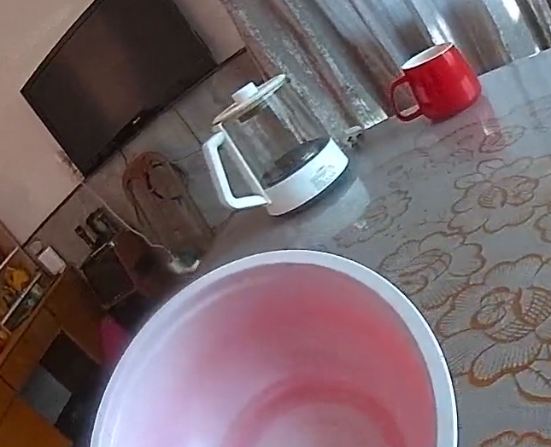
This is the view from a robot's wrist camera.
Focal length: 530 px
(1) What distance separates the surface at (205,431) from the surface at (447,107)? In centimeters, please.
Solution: 59.0 centimeters
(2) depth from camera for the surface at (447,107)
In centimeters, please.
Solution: 66.1 centimeters
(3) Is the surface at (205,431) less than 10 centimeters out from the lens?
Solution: No
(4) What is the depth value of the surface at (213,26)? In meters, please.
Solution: 2.027 meters
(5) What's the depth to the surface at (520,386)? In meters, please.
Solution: 0.251 meters
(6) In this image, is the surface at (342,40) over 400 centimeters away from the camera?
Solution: No
